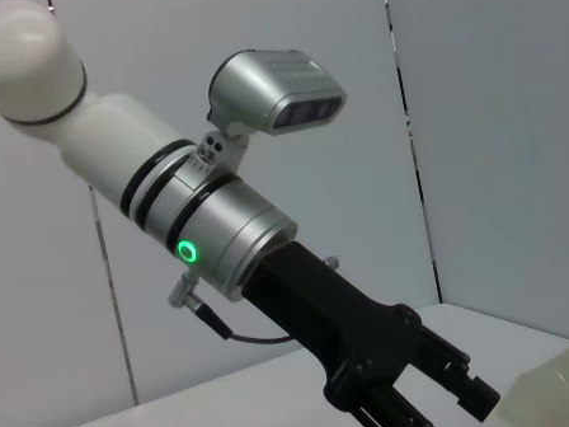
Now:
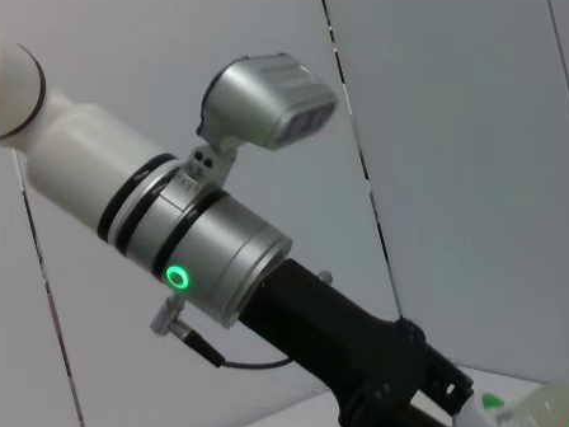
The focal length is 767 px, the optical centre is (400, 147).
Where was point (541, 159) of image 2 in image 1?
out of view
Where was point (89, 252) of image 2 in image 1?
hidden
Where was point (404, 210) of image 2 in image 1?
[445, 161]
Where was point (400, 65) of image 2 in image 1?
[451, 16]
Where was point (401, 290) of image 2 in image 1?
[437, 239]
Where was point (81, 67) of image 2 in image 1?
[135, 1]
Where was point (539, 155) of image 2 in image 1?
out of view
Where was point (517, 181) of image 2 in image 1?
[563, 142]
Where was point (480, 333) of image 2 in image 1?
[513, 287]
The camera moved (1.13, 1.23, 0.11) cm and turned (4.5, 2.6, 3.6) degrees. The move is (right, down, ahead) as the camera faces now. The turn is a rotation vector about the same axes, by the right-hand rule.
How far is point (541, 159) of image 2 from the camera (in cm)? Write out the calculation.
In image 1: out of view, so can't triangulate
Estimated depth ≈ 74.8 cm
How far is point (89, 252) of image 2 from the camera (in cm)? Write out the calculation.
In image 1: hidden, so can't triangulate
Estimated depth ≈ 88.0 cm
